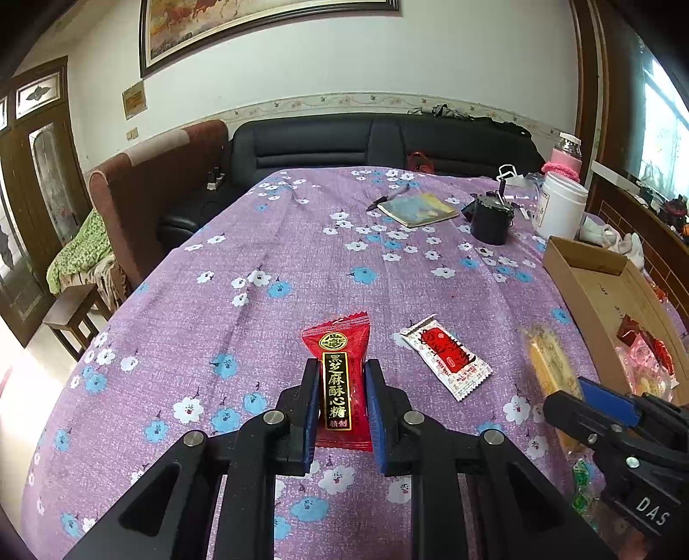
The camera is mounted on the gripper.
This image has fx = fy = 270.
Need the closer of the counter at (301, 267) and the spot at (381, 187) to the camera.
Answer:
counter at (301, 267)
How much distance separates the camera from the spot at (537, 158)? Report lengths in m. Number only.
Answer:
1.035
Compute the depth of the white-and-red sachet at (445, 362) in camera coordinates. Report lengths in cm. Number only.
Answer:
18.3
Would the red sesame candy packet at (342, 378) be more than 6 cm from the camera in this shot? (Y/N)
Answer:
Y
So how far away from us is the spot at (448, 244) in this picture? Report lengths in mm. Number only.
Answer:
322
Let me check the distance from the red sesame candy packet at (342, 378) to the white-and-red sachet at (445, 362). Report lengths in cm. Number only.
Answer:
10.7
